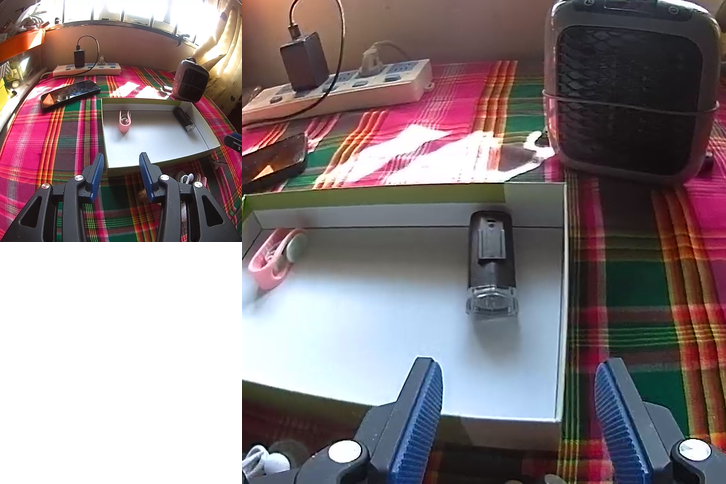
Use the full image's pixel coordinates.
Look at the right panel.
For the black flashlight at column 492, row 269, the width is 0.025 m.
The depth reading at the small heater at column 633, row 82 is 0.243 m.
